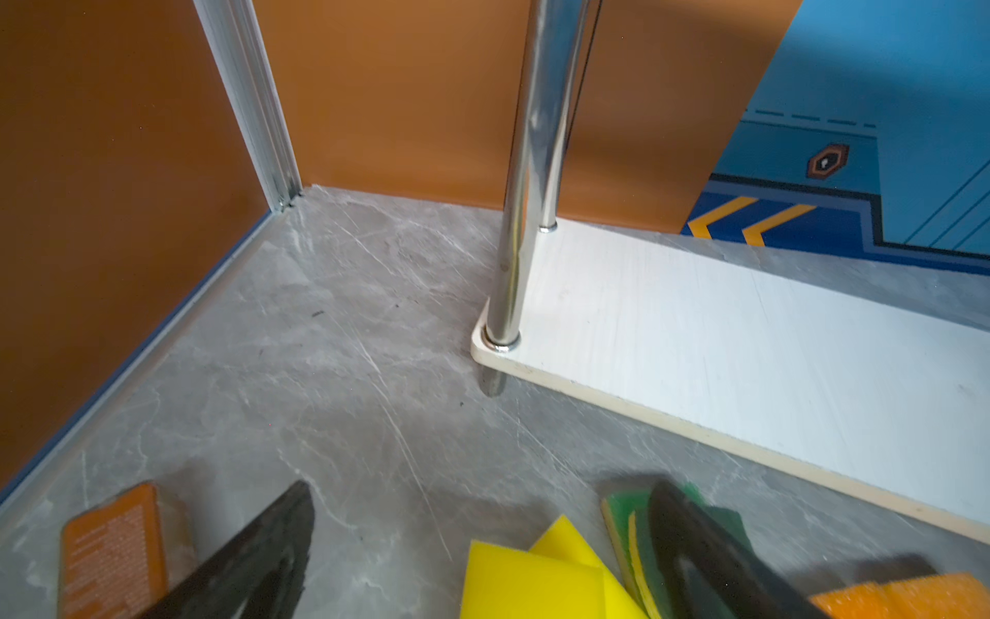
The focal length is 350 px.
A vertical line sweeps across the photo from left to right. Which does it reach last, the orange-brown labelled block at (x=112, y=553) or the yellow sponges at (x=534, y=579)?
The yellow sponges

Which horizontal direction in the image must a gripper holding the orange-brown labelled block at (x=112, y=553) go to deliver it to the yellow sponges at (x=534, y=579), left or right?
Right

